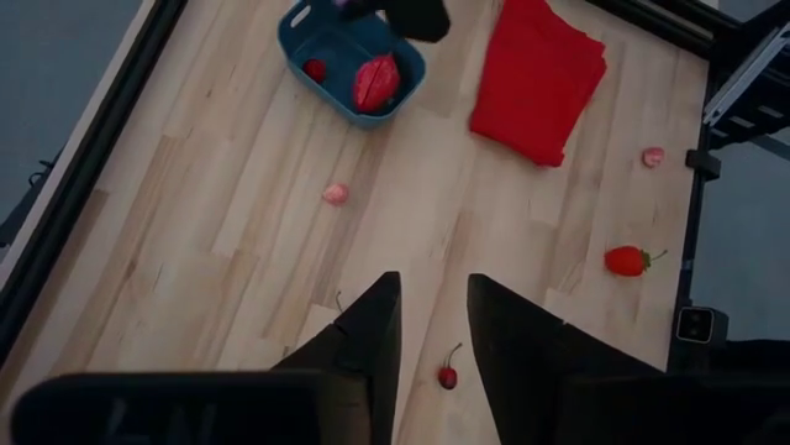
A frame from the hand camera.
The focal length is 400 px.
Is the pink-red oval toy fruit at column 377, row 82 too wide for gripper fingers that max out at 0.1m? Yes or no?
no
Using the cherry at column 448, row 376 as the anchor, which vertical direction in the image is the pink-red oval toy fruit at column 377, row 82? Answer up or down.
up
